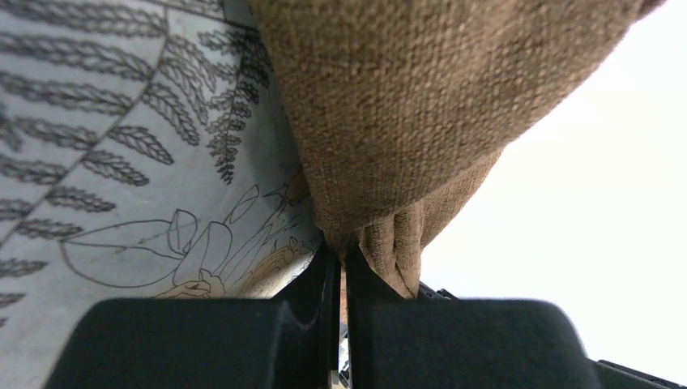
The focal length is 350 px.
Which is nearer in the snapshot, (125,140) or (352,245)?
(125,140)

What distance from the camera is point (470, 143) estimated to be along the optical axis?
6.9cm

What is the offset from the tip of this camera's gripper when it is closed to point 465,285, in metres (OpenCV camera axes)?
(0.170, 0.103, 0.335)

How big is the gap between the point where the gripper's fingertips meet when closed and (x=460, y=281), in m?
0.386

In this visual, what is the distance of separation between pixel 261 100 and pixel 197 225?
0.089 ft

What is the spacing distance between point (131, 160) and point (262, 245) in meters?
0.054

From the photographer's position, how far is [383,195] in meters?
0.080

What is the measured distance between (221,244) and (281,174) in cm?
2.1

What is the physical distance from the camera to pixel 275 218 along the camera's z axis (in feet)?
0.311

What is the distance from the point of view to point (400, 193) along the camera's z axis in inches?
3.13

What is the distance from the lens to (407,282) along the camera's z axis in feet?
0.515

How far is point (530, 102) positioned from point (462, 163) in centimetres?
1.7

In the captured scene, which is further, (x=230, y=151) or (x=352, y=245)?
(x=352, y=245)

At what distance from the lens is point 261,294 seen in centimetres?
11.9

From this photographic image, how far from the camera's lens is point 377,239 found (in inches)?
4.40

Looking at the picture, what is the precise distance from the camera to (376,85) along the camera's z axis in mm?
56

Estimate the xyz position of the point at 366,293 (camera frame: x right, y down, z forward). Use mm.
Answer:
(5, 23, 85)

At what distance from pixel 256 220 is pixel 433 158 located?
4.5cm

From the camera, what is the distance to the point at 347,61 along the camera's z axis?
53 mm

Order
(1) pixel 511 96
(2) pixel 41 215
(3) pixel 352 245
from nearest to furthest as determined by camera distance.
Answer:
(2) pixel 41 215 < (1) pixel 511 96 < (3) pixel 352 245

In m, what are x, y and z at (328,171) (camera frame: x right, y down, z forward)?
(-0.004, -0.006, 0.076)

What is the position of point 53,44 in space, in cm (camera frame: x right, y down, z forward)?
(-2.8, -1.5, 3.3)

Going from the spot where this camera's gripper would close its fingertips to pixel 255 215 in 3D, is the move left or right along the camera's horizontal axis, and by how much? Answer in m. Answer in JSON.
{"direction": "left", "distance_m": 0.020}

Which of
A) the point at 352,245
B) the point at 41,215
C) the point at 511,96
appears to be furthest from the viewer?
the point at 352,245

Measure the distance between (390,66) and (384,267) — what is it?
0.296ft

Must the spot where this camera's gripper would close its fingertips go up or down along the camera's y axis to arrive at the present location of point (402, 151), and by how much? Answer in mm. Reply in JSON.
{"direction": "up", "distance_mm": 28}

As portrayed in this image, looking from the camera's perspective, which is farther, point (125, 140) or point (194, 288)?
point (194, 288)
